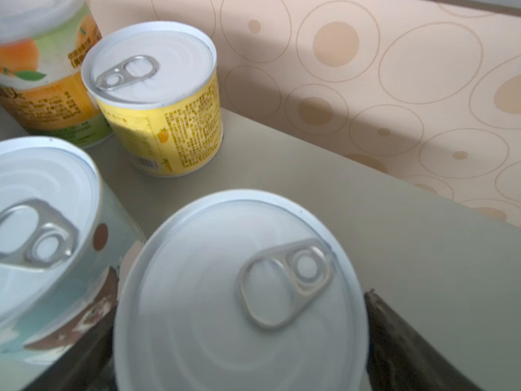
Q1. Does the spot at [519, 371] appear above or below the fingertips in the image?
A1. below

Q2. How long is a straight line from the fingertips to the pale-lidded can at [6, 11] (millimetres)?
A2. 169

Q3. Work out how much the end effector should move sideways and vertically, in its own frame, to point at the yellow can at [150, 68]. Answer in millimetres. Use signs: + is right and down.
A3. [-55, -68]

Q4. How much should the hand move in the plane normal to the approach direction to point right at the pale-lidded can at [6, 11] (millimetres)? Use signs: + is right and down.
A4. [-116, -94]

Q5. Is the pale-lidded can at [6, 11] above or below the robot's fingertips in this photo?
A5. above

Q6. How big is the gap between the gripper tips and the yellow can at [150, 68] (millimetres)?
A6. 125

